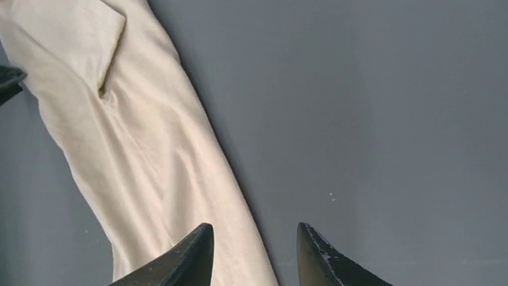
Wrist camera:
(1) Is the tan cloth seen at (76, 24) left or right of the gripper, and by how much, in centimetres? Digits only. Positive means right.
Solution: -20.1
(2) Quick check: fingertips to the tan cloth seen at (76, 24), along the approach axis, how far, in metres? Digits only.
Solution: 0.299
